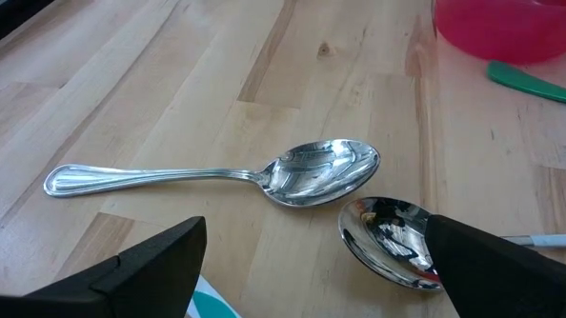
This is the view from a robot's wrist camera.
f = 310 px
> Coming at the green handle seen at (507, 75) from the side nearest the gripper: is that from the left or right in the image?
left
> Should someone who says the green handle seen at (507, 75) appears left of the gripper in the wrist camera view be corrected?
yes
